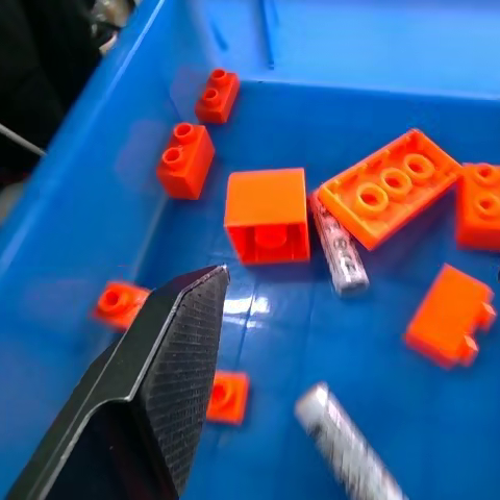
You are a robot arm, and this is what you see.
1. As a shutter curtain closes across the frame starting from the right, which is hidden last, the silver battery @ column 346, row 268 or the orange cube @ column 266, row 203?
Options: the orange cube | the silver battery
the orange cube
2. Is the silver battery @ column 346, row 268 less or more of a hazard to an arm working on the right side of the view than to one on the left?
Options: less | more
more
